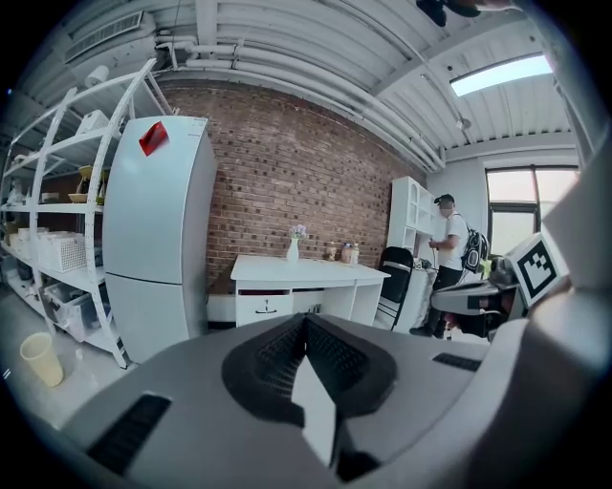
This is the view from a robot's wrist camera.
Let me know the depth of pixel x=362, y=119.
1) 1.40 meters
2) 0.72 meters
1) 1.40 meters
Of pixel x=381, y=170 and pixel x=275, y=142, is the latter farther from the camera?
1) No
2) Yes
1) No
Which is closer to where the photo was taken from, pixel x=383, y=174 or pixel x=295, y=126?
1) pixel x=295, y=126
2) pixel x=383, y=174
1) pixel x=295, y=126
What's the depth of pixel x=350, y=222 in this frame?
1) 5.06 meters
2) 2.86 meters
3) 1.62 meters
3) 1.62 meters
Pixel x=430, y=272 is how far from the camera?
1) 8.35 meters
2) 4.51 meters
3) 1.32 meters
4) 2.44 meters
3) 1.32 meters
How far from pixel x=383, y=174 is pixel x=430, y=272?
1) 2.10 meters
2) 4.62 meters
3) 1.42 meters
4) 3.11 meters
3) 1.42 meters
How far from pixel x=295, y=126 is pixel x=381, y=170?
1) 1.26 meters
2) 0.72 meters
3) 2.21 meters
1) 1.26 meters
